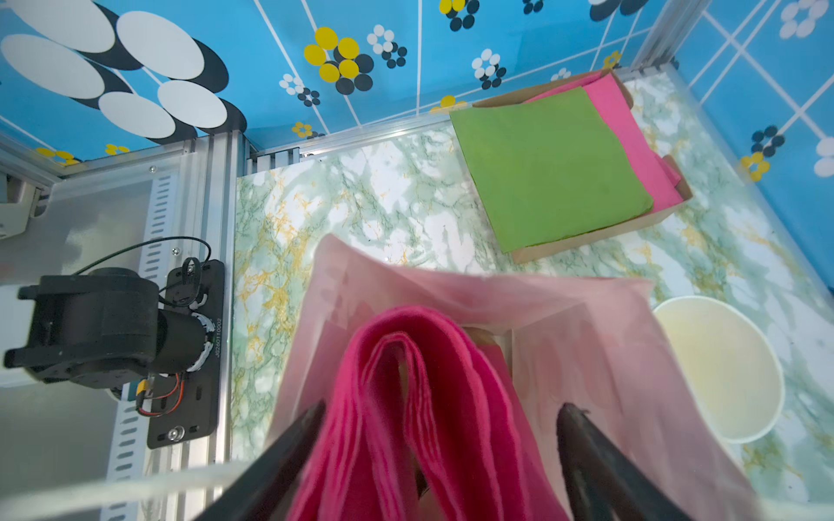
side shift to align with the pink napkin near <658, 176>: right by 27 cm
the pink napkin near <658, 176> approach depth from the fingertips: 30 cm
